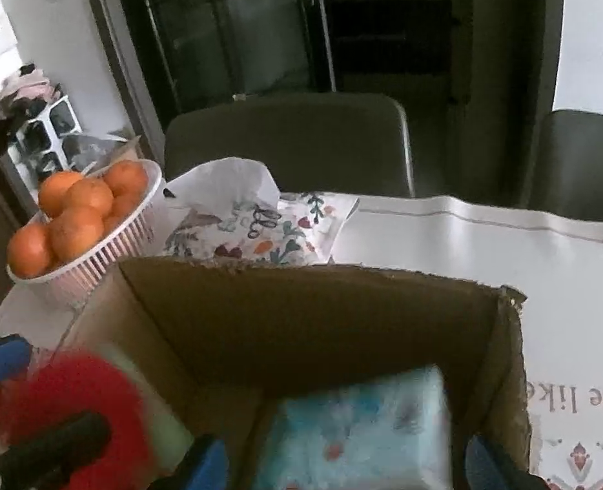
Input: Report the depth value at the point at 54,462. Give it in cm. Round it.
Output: 9
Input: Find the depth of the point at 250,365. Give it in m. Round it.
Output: 0.27
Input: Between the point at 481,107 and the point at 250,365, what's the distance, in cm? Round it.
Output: 141
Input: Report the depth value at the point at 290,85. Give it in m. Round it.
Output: 1.40
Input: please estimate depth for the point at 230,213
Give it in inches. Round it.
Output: 16
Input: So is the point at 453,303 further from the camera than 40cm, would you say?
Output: no
